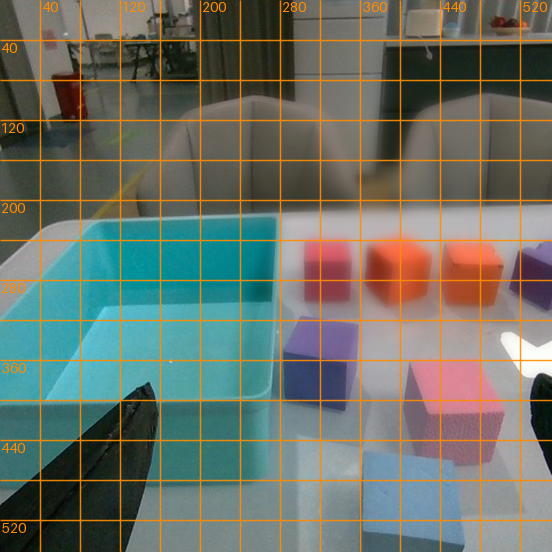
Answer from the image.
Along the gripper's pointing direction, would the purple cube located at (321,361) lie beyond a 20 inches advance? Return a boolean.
False
